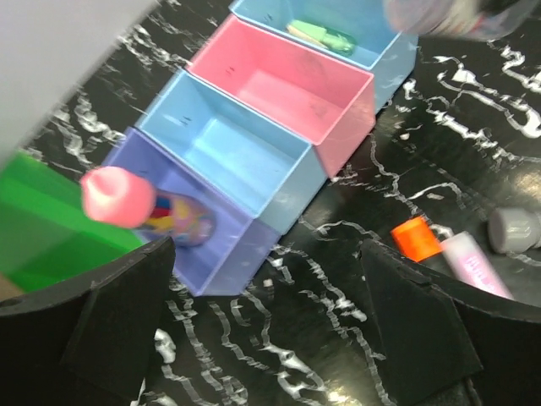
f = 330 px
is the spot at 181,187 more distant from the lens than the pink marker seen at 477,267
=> yes
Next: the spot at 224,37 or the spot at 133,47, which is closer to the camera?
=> the spot at 224,37
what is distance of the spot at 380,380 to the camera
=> 25.5cm
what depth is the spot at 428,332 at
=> 8.7cm
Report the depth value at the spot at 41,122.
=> 50.6cm
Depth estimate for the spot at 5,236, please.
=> 44.7cm
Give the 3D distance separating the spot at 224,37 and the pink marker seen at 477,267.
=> 31.1cm
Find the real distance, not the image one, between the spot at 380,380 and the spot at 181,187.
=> 27.3cm
